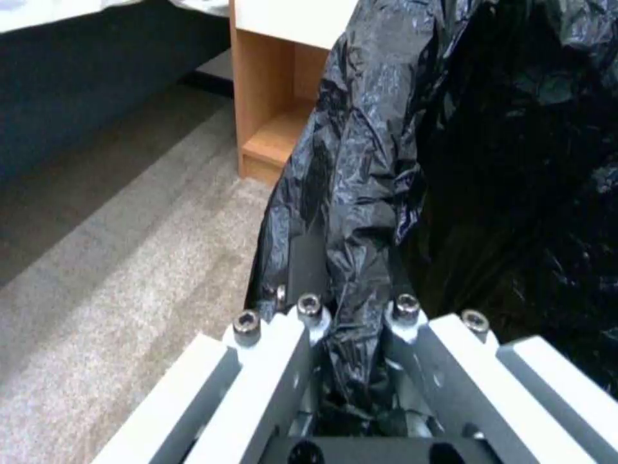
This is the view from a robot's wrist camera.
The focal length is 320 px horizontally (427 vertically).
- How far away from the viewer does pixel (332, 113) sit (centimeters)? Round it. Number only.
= 14
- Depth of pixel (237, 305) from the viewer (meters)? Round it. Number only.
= 0.56
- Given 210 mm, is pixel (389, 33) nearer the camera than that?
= yes
